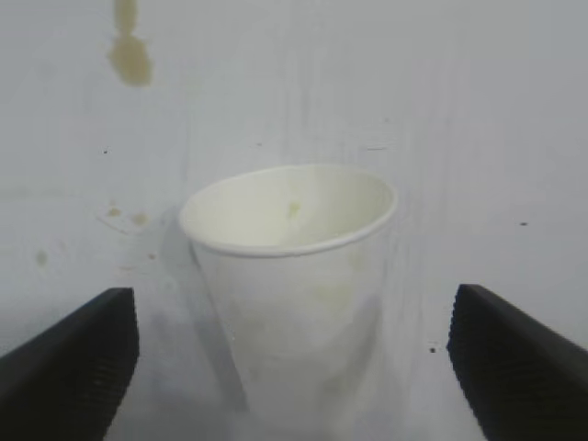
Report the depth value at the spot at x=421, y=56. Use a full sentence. The camera is separated from the spot at x=421, y=56 by 0.174 m.
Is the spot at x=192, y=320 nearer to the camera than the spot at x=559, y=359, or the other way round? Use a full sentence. Of the spot at x=192, y=320 and the spot at x=559, y=359, the one nearer the lens is the spot at x=559, y=359.
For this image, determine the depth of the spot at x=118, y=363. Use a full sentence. The spot at x=118, y=363 sits 0.110 m from the camera.
